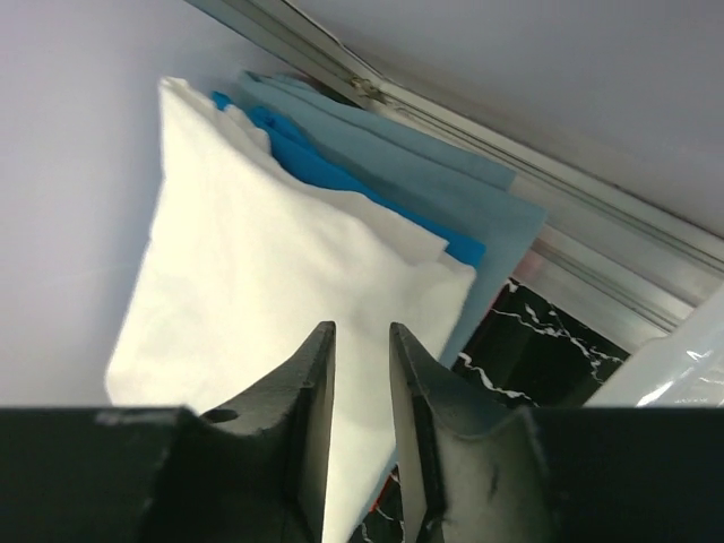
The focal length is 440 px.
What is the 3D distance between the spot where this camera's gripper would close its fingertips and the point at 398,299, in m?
0.03

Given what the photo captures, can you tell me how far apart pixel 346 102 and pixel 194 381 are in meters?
0.25

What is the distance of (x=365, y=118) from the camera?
269 mm

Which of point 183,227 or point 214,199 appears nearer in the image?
point 214,199

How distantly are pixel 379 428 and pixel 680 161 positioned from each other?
16.6cm

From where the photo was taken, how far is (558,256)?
0.27 metres

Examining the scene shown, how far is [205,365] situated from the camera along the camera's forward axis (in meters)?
0.26

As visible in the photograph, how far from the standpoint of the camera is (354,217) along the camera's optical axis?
0.18m

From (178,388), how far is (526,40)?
0.860ft

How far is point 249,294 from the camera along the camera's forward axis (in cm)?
21.4

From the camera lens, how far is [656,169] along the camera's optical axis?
0.21 meters

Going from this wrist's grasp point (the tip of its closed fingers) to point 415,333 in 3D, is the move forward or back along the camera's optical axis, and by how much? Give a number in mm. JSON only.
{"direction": "forward", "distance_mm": 31}

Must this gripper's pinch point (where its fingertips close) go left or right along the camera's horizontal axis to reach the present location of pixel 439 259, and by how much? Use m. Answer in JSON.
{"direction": "right", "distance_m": 0.031}

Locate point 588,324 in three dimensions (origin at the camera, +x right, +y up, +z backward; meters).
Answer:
(0.124, -0.027, -0.245)

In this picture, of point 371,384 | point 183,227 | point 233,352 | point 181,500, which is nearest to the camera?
point 181,500

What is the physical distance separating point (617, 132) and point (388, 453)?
16.9cm

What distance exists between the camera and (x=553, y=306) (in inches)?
9.97

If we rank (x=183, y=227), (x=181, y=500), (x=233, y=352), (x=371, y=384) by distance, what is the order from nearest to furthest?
(x=181, y=500)
(x=371, y=384)
(x=233, y=352)
(x=183, y=227)

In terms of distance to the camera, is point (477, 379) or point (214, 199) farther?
point (477, 379)

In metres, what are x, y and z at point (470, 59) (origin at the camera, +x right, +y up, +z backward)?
(0.049, 0.102, -0.208)

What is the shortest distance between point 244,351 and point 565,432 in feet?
0.69

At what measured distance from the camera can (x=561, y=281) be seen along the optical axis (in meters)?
0.27

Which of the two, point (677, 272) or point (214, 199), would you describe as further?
point (677, 272)

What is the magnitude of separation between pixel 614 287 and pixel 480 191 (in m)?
0.11

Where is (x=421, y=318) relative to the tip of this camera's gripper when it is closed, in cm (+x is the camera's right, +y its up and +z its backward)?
(2.4, 0.2, -3.0)

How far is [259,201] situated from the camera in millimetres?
200

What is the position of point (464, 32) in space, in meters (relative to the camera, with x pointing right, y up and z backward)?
(0.040, 0.101, -0.181)
